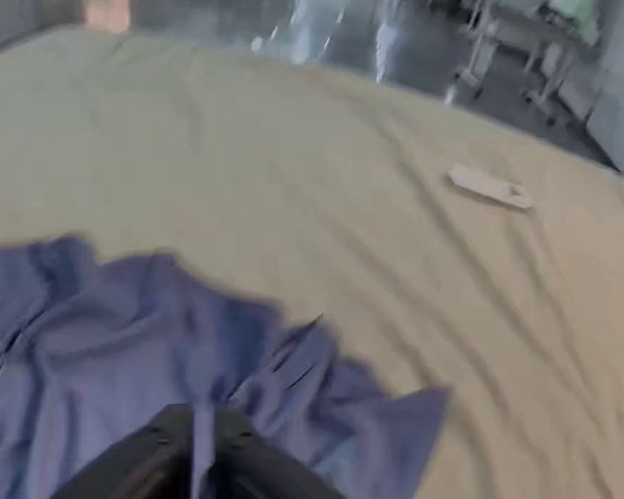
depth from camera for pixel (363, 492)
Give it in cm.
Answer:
26.6 cm
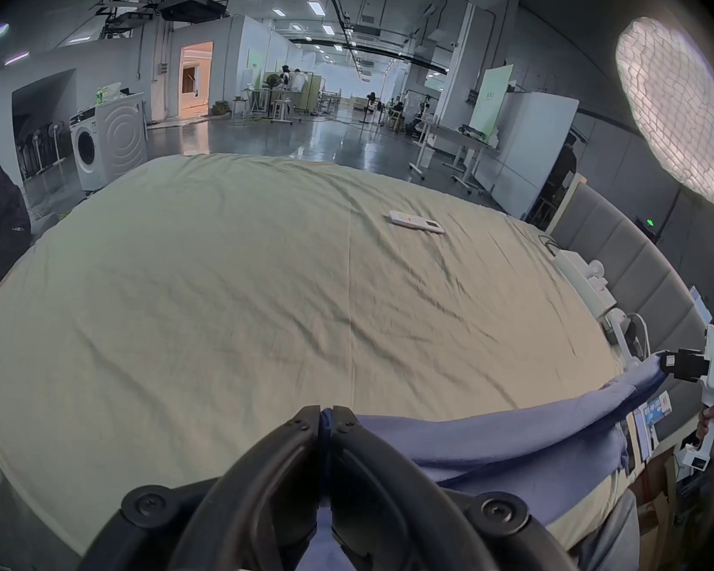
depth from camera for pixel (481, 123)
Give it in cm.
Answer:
319.6 cm
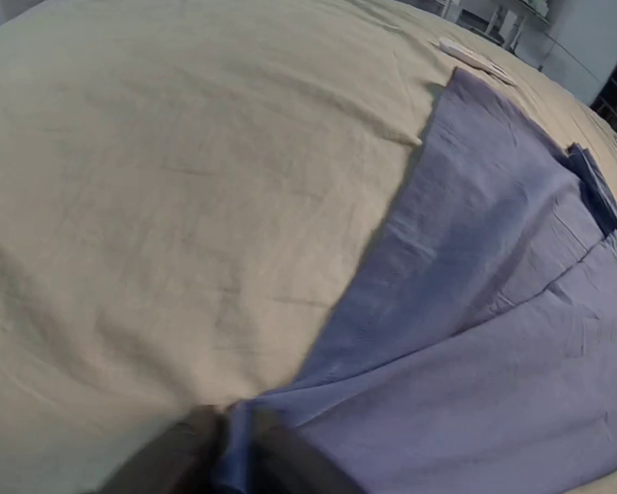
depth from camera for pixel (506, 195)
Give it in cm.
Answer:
22.1 cm
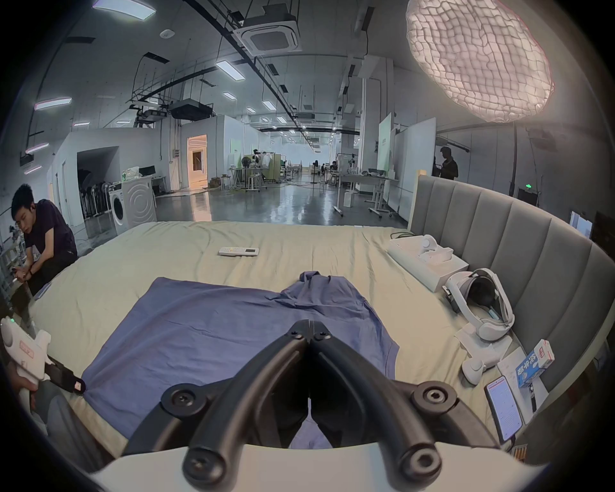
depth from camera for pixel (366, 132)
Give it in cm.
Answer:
493.0 cm
